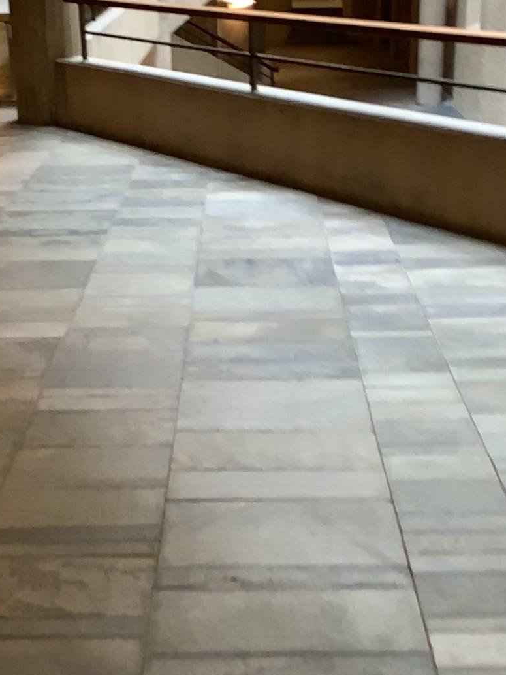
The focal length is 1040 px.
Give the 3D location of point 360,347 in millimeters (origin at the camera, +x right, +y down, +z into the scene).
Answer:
(384, 36, 3725)

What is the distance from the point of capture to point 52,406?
3.32 metres

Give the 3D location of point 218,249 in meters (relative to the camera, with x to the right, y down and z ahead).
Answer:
(-0.16, -0.40, 4.73)

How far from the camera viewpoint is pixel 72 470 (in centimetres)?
295

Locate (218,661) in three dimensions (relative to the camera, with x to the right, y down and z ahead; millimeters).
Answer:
(-72, 669, 2243)

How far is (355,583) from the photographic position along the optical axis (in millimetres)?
2480

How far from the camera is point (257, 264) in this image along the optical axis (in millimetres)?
4547

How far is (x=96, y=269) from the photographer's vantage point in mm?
4501

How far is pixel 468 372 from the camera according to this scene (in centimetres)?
353

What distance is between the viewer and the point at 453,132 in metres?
4.80

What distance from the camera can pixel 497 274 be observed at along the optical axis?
4.40 m

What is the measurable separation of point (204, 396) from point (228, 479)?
52 cm

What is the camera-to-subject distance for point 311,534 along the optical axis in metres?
2.66
